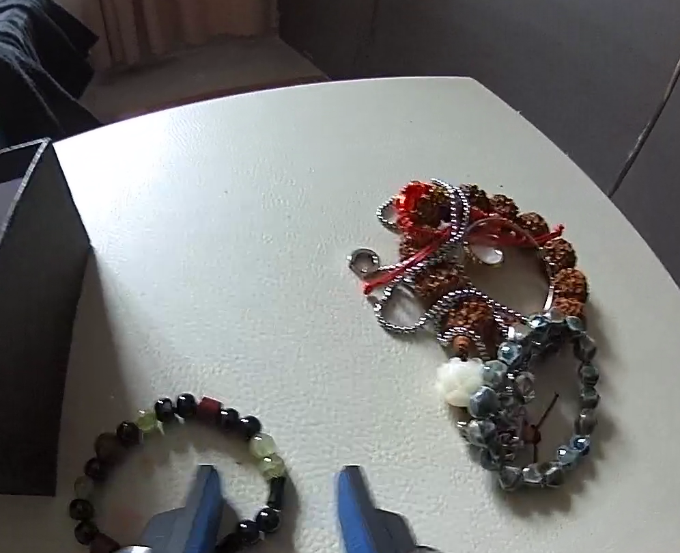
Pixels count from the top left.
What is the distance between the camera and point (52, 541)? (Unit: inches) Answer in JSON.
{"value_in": 3.4}
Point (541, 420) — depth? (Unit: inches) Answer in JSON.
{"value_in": 5.3}
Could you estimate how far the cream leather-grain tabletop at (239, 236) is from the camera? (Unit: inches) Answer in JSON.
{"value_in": 6.9}
